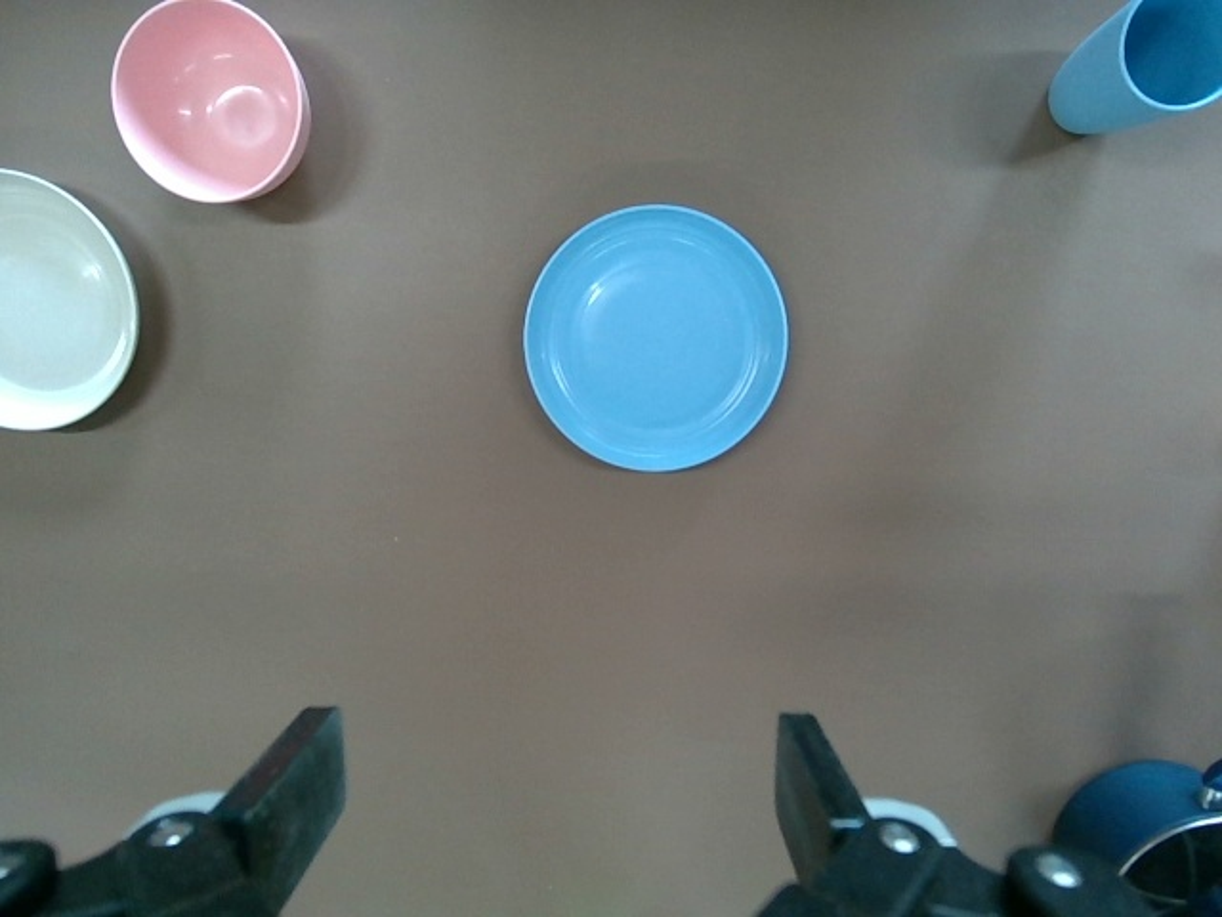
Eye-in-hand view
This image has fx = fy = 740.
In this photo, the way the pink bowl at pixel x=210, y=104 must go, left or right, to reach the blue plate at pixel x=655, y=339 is right.
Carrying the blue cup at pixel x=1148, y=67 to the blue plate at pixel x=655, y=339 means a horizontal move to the left in the frame.
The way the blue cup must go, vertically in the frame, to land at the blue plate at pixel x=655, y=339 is down.
